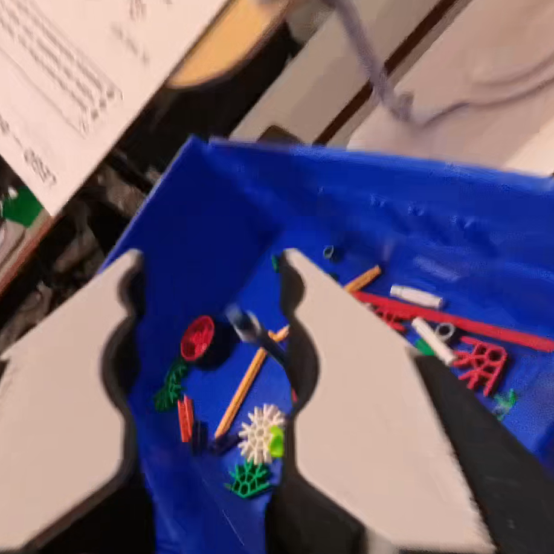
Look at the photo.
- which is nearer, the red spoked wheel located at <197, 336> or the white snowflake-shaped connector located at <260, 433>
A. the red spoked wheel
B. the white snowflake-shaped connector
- B. the white snowflake-shaped connector
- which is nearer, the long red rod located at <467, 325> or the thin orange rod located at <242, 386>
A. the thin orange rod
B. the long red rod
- B. the long red rod
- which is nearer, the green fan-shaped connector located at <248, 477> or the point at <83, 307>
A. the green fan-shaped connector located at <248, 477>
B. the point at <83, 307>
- B. the point at <83, 307>
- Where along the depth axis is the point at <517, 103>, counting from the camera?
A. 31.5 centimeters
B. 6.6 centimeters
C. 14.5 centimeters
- A. 31.5 centimeters
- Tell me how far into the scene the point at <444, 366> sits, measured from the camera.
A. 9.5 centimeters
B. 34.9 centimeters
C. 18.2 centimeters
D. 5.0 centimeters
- A. 9.5 centimeters
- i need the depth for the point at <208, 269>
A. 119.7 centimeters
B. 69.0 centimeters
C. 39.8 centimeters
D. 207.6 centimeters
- C. 39.8 centimeters
